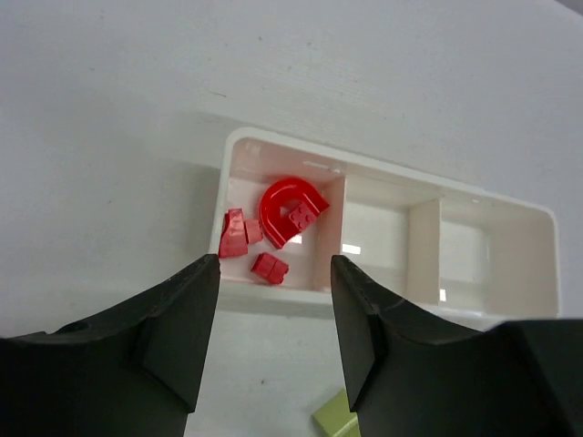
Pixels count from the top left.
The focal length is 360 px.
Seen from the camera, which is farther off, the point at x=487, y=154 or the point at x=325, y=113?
The point at x=487, y=154.
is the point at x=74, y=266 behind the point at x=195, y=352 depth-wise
Yes.
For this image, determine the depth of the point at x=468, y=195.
About 27.4 cm.
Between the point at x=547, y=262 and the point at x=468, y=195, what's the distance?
About 10.0 cm.
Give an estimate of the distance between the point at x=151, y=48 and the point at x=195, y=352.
About 23.7 cm.
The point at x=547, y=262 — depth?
About 29.9 cm.
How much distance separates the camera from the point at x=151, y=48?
About 26.0 cm.
